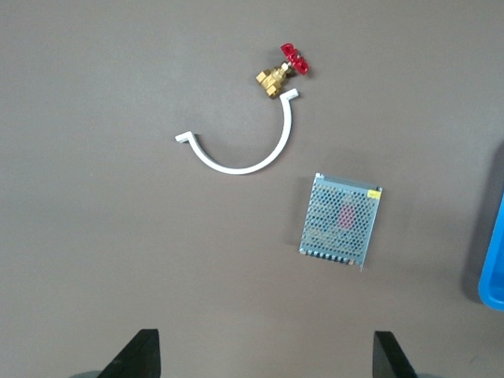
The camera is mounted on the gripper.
What tool-frame translation puts the tip on the red valve?
1. 1.0 inches left, 9.4 inches up, 14.2 inches forward
2. 1.0 inches right, 9.4 inches up, 14.2 inches forward
3. 1.0 inches right, 9.4 inches down, 14.2 inches forward
4. 1.0 inches left, 9.4 inches down, 14.2 inches forward
-> 2
